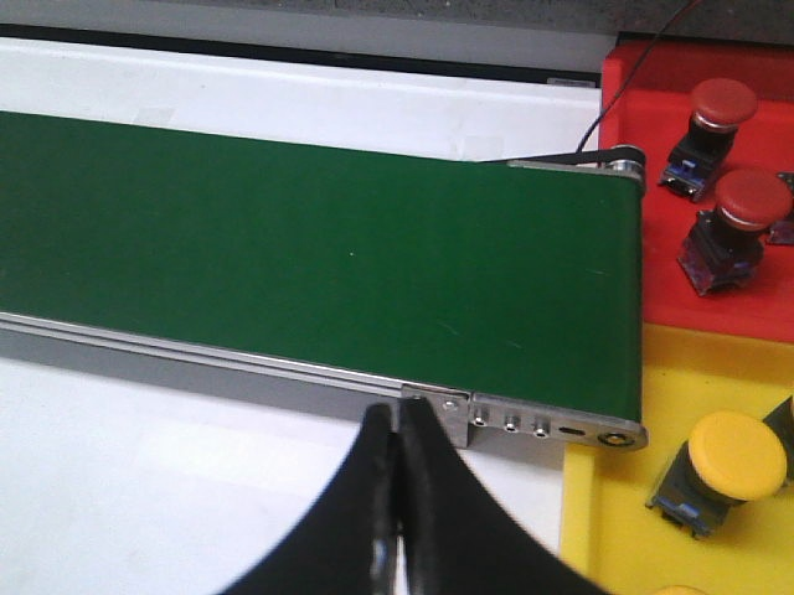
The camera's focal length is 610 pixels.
Pointing the TCP at the yellow cap @ 737,455 means moving it in the image down.
The horizontal offset in the image from the tool tip to the red tray @ 649,118 is 193 millimetres right.
The approach depth from the fingertips to the red button @ 726,102 is about 289 millimetres.
